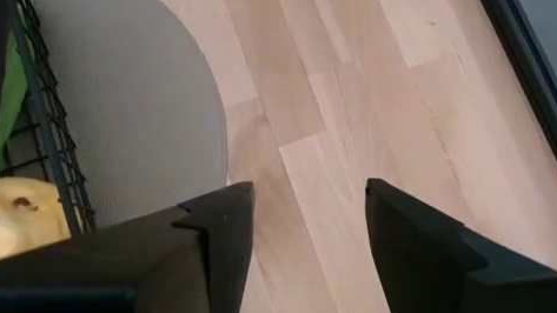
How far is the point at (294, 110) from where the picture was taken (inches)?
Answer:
about 13.5 inches
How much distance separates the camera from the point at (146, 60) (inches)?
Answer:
about 13.1 inches
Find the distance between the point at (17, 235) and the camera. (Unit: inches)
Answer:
about 7.2 inches
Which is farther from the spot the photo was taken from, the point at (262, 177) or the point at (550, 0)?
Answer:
the point at (550, 0)
